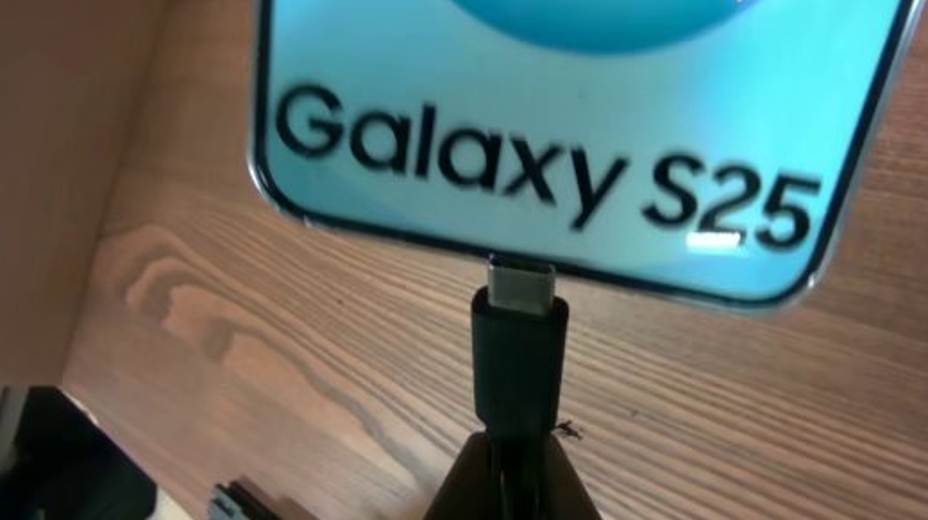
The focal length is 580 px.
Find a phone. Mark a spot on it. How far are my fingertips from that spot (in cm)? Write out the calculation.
Where the fingertips would meet: at (513, 459), depth: about 9.5 cm
Phone: at (582, 97), depth: about 6.2 cm
Ahead = object depth - fingertip depth = 6.2 - 9.5 = -3.3 cm
Right of the fingertips: about 0.7 cm
Down from the fingertips: about -5.1 cm
Distance = sqrt(ahead^2 + right^2 + down^2) = sqrt((-3.3)^2 + 0.7^2 + (-5.1)^2) = 6.1 cm
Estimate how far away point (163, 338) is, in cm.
60.4
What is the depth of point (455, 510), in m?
0.066
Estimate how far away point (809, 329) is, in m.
0.288
